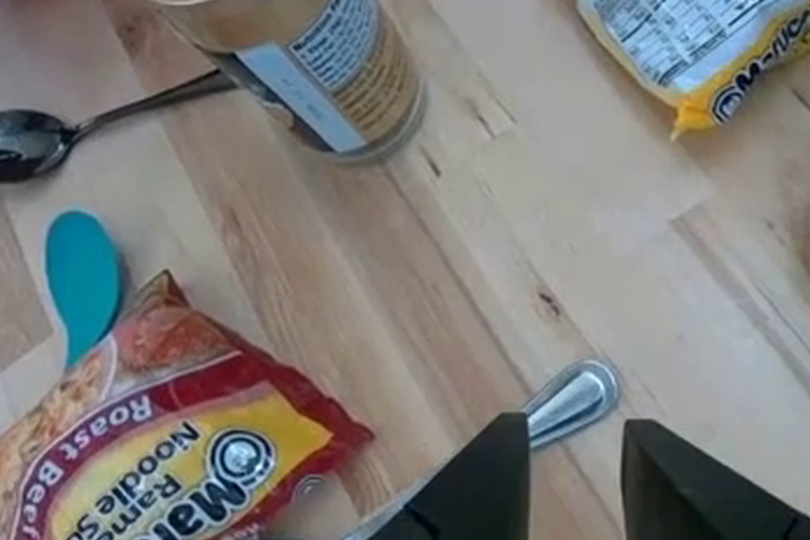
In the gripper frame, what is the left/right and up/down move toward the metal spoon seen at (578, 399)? Right 14mm; down 63mm
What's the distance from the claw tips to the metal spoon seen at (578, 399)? About 158mm
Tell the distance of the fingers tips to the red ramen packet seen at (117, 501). About 202mm
